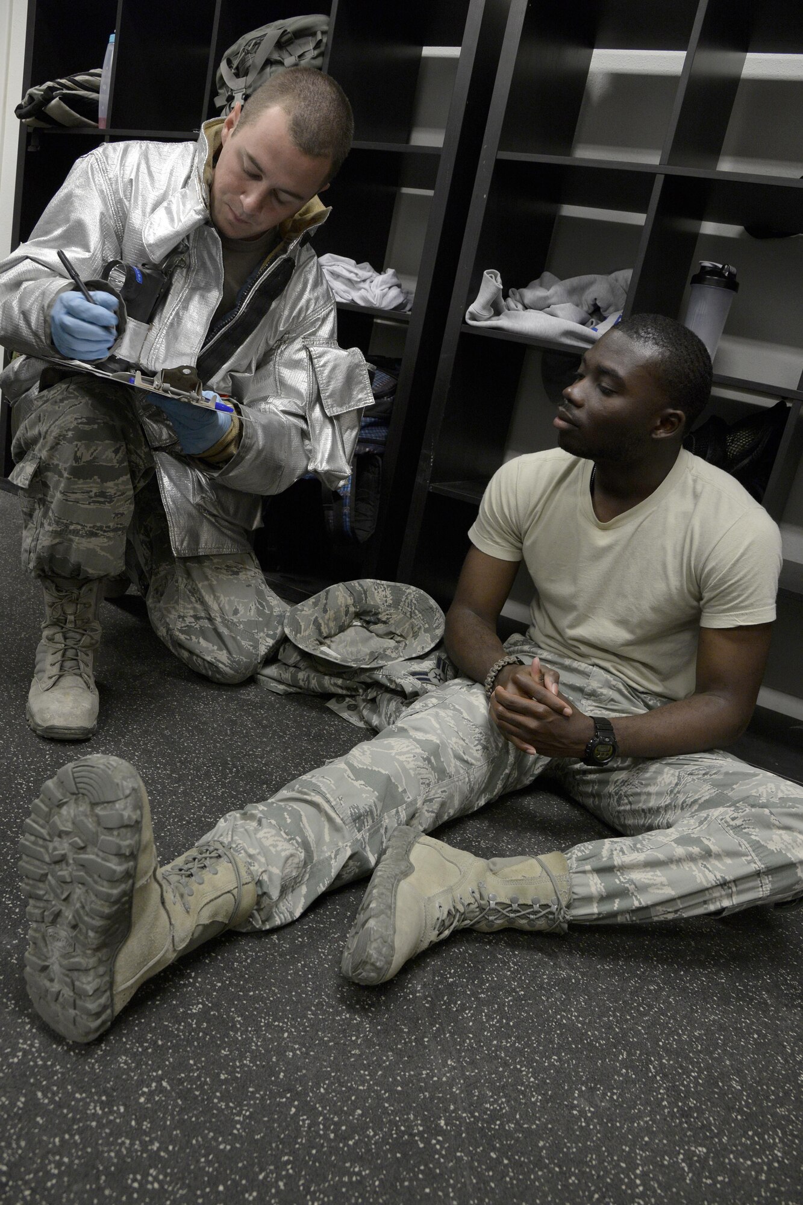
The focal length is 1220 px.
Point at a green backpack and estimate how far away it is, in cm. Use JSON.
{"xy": [269, 55], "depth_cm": 272.3}
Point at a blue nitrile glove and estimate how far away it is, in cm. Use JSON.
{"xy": [194, 422], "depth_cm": 208.4}
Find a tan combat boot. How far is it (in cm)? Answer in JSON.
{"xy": [111, 895], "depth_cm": 140.4}
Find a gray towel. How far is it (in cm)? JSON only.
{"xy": [552, 306], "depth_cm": 259.3}
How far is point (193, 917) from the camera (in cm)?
154.8
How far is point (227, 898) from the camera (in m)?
1.595
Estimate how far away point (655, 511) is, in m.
2.020
